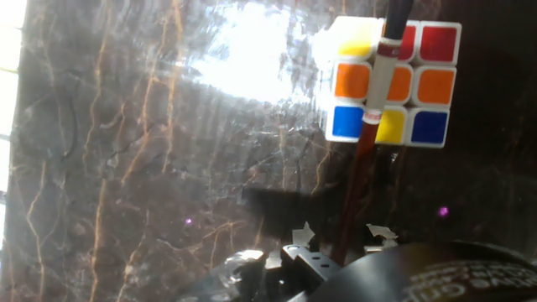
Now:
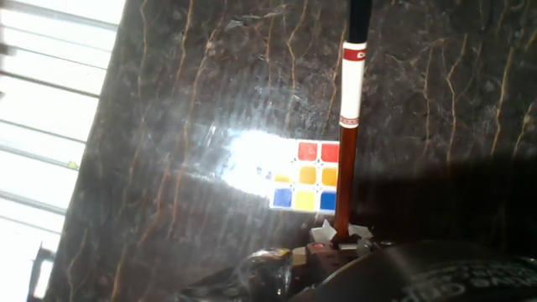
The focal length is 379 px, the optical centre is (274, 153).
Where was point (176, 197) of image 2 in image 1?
[171, 115]
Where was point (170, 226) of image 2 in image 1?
[166, 156]
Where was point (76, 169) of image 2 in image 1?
[15, 71]
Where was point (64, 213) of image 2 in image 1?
[8, 139]
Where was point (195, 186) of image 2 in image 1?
[197, 99]
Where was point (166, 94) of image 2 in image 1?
out of view
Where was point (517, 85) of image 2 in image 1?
out of view
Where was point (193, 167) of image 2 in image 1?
[193, 68]
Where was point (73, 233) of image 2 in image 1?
[26, 166]
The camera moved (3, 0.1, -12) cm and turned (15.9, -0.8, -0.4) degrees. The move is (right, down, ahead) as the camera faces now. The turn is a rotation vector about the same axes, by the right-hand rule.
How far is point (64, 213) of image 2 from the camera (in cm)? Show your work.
Match in image 1: (8, 139)
Lens distortion: small
With the camera's turn undone = (8, 139) rotated by (-15.9, 0.8, 0.4) degrees = (8, 244)
Disparity in x = 8 − 64 = -56 px
Pixels from centre = 8 − 274 = -266 px
Depth = (focal length × move right − pixels from centre × move ahead) ÷ disparity = (379 × 3 − (-266) × (-12)) ÷ (-56) = (1137 − 3192) ÷ (-56) = -2055 ÷ (-56) = 36.7 cm
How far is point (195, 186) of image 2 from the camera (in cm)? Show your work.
Match in image 1: (197, 99)
Lens distortion: small
With the camera's turn undone = (197, 99) rotated by (-15.9, 0.8, 0.4) degrees = (203, 204)
Disparity in y = 204 − 186 = 18 px
Pixels from centre = 204 − 153 = 51 px
Depth = (focal length × move down − pixels from centre × move ahead) ÷ disparity = (379 × 0.1 − 51 × (-12)) ÷ 18 = (37.9 − (-612)) ÷ 18 = 649.9 ÷ 18 = 36.1 cm
